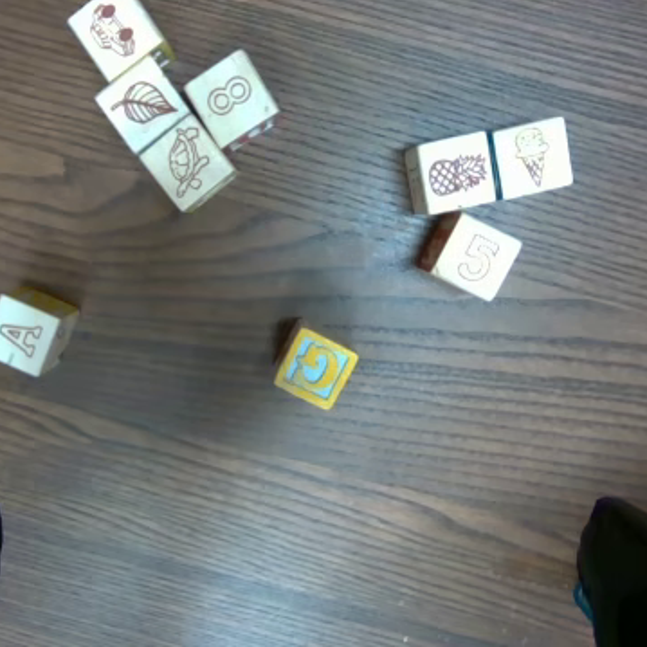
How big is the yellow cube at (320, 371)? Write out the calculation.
Physical size ≈ 3.3 cm
Endpoints: (282, 350), (345, 385)
Apparent size = √((345 − 282)² + (385 − 350)²) = 72 px
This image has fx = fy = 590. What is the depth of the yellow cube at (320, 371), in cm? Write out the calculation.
Distance from the camera = focal length × physical size ÷ apparent size = 590 × 3.3 ÷ 72 = 27.0 cm
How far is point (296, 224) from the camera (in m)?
0.285
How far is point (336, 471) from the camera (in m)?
0.306
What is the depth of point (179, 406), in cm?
30.2
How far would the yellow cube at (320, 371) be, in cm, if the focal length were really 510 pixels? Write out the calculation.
Distance from the camera = focal length × physical size ÷ apparent size = 510 × 3.3 ÷ 72 = 23.4 cm
